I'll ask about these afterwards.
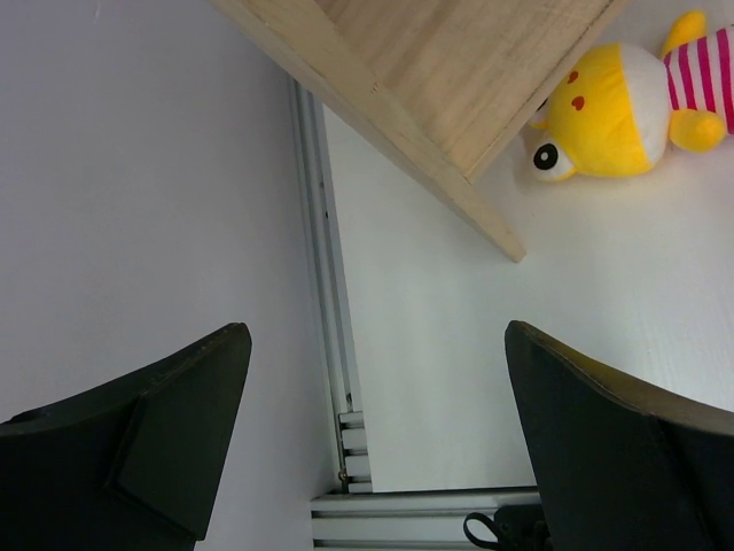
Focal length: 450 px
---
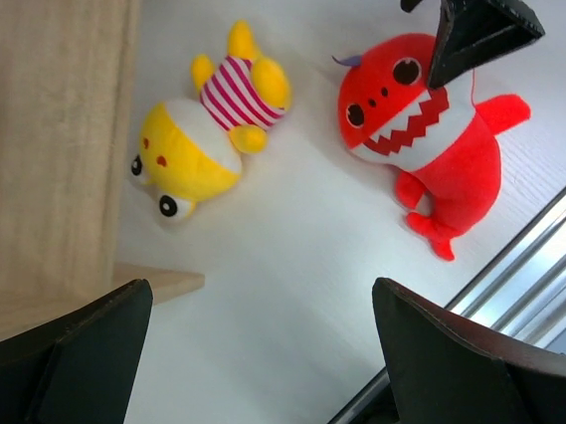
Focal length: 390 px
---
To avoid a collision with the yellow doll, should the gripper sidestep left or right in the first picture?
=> left
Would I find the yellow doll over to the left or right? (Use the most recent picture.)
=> left
